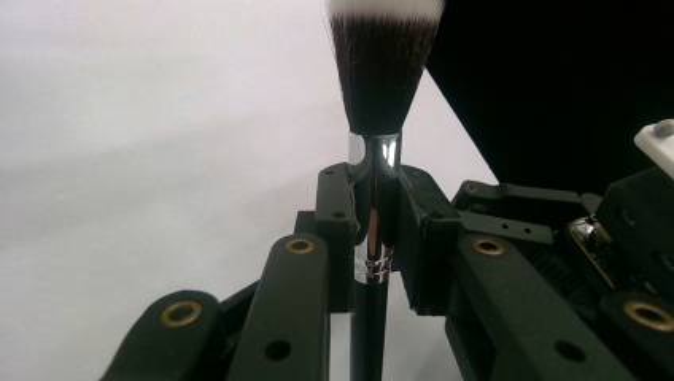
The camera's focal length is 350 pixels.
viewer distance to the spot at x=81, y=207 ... 15.1 cm.
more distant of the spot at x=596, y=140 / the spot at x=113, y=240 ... The spot at x=596, y=140.
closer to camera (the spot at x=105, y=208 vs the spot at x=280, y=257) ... The spot at x=280, y=257.
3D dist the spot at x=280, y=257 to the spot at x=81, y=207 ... 13.0 cm.
